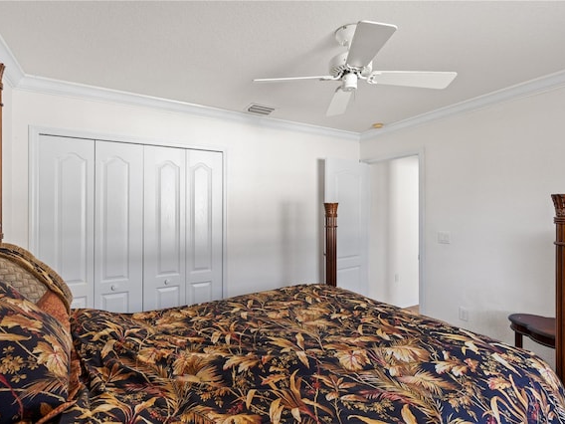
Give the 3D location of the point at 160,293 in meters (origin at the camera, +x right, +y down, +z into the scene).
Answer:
(-1.15, 0.76, 3.01)

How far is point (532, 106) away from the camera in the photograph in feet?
8.79

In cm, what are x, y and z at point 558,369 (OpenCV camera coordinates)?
(119, 68, 142)

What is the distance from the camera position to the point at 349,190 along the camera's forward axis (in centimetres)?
399

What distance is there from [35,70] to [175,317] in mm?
2073

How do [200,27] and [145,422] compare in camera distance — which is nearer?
[145,422]

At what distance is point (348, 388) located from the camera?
1.04 m

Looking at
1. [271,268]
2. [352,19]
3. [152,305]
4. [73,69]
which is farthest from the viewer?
[271,268]

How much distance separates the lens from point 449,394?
1.04 m

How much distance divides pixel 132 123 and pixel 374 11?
2.18 metres

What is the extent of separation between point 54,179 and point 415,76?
273 cm

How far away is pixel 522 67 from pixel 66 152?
3542 mm

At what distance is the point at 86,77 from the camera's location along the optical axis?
242 cm

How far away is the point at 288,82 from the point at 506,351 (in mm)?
2204

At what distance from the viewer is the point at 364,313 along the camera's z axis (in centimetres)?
175

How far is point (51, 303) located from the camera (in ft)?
3.75

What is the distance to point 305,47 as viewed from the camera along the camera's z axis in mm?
2022

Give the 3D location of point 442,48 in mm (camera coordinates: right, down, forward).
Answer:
(1004, -1031, 2056)

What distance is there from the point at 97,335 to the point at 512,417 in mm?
1422

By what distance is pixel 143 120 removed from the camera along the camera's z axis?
2.91m

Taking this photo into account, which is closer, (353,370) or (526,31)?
(353,370)

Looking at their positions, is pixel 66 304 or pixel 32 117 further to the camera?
pixel 32 117

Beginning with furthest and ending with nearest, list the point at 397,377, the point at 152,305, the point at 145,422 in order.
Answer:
the point at 152,305, the point at 397,377, the point at 145,422
